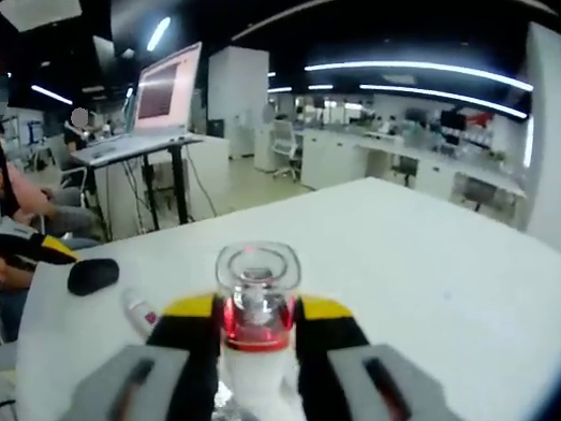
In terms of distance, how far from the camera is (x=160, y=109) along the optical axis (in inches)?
20.58

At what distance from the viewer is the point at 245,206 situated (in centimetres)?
252.6

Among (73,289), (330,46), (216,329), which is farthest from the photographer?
(330,46)

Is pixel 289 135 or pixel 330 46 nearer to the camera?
pixel 289 135

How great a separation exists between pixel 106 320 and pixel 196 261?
186 mm

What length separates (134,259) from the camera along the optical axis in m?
0.335

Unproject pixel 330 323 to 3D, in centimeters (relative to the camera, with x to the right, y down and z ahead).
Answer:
(2.1, 4.6, 8.2)

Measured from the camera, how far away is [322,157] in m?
2.832

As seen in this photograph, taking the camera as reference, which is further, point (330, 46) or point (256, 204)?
point (330, 46)

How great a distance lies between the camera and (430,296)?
11.16 inches

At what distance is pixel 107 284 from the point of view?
0.255 m

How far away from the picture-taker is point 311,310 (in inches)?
3.63

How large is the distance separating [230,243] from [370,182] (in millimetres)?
678

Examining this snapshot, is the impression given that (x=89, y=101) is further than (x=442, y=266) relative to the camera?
Yes

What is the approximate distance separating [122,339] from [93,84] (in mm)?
5799

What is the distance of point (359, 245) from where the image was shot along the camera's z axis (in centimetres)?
43.2

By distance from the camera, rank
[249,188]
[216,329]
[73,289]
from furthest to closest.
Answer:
[249,188] → [73,289] → [216,329]

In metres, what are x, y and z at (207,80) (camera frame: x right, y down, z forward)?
(-1.613, -2.978, 4.326)

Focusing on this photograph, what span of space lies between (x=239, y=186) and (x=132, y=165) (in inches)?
71.95

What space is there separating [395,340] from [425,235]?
33.5 centimetres

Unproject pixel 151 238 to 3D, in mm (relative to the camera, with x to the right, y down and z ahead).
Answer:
(-260, 62, 403)

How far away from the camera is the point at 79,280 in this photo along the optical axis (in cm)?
22.4

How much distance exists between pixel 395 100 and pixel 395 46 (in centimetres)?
144.9
